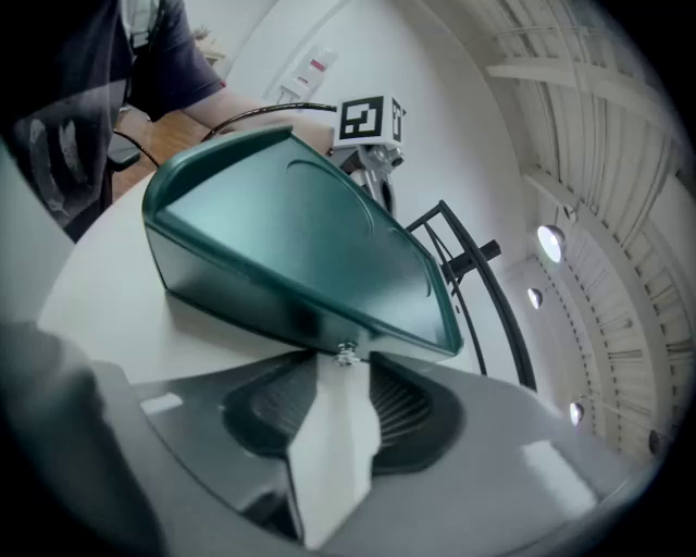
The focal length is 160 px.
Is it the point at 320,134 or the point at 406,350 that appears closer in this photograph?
the point at 406,350

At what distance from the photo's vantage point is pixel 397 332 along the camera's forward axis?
8.8cm

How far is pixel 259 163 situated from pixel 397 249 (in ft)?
0.393

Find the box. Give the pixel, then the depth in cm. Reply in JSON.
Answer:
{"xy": [284, 234], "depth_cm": 6.7}

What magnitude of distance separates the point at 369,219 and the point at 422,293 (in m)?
0.077

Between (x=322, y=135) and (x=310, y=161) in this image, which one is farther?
(x=322, y=135)

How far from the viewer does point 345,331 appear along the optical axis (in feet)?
0.265

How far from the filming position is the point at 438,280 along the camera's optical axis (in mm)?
174

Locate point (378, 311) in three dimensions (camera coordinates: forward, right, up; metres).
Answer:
(0.086, 0.016, -0.018)

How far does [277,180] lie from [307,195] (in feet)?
0.062

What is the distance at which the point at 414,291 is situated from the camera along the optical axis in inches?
4.98

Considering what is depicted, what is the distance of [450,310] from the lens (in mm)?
151

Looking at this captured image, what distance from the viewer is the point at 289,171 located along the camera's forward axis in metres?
0.089

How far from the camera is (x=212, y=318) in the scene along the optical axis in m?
0.078

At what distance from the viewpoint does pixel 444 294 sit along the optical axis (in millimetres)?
163

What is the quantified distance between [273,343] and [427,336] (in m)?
0.107

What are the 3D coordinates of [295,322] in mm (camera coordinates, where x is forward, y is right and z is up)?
(76, -26, -22)
